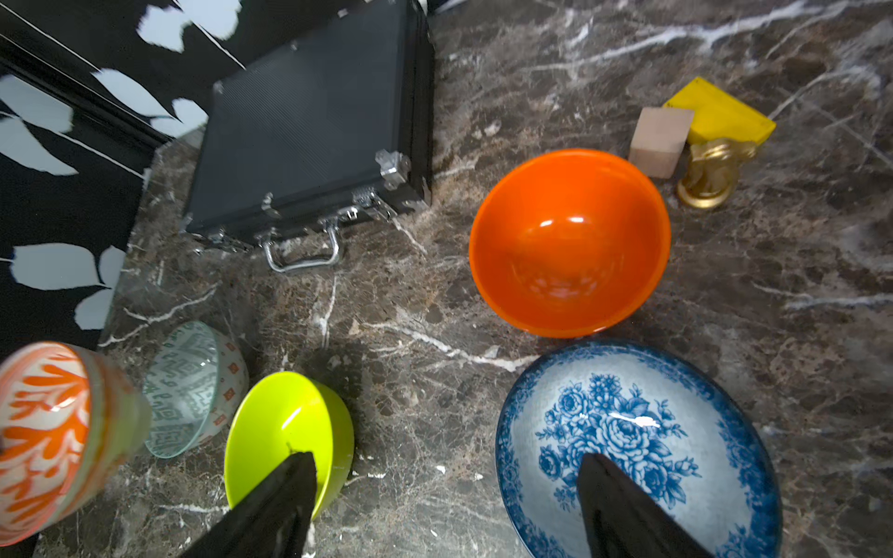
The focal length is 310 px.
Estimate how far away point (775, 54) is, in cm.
21.7
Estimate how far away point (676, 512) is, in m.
0.166
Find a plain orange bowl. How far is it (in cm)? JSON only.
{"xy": [569, 247], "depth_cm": 22.0}
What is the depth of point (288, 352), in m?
0.331
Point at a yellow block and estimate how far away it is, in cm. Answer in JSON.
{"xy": [723, 117], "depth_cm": 20.7}
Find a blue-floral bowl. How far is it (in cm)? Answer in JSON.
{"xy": [612, 398], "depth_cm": 19.3}
